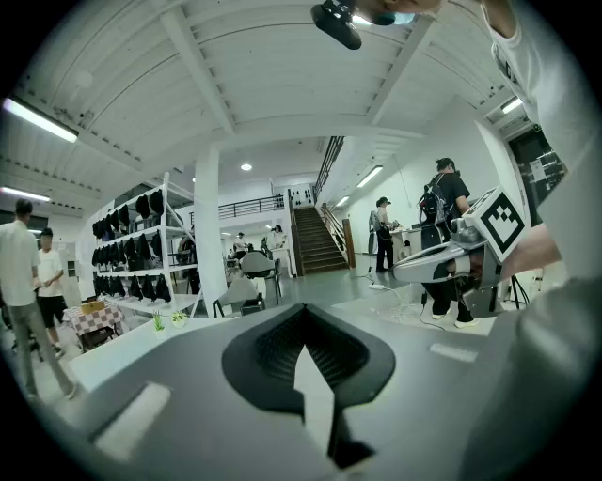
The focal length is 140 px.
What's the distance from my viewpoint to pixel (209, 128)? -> Close to 142.7 centimeters.
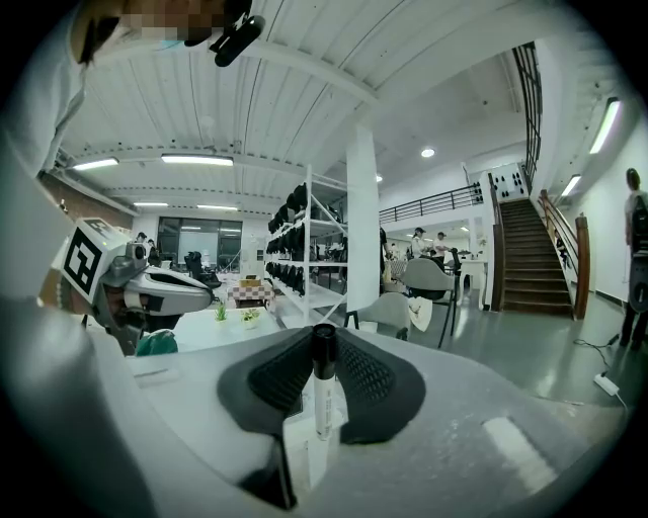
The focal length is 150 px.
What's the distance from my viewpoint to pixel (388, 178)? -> Close to 592.4 centimeters.
